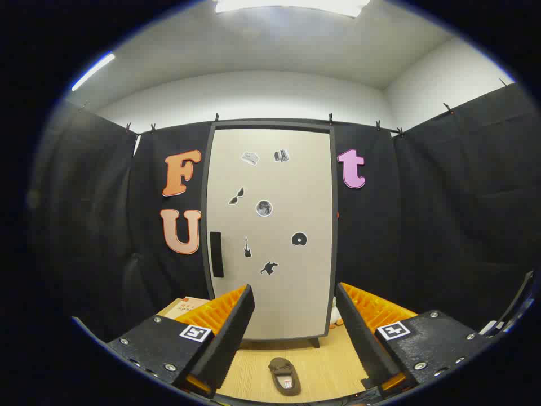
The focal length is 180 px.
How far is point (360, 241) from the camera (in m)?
1.12
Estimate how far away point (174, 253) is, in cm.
97.9
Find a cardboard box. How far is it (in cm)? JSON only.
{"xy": [184, 307], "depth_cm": 63.5}
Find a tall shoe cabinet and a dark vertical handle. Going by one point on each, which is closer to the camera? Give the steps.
Tall shoe cabinet: at (271, 231), depth ~ 47.4 cm
Dark vertical handle: at (216, 254), depth ~ 42.6 cm
Compare the depths: 42.6 < 47.4
Answer: dark vertical handle
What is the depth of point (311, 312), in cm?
48.8
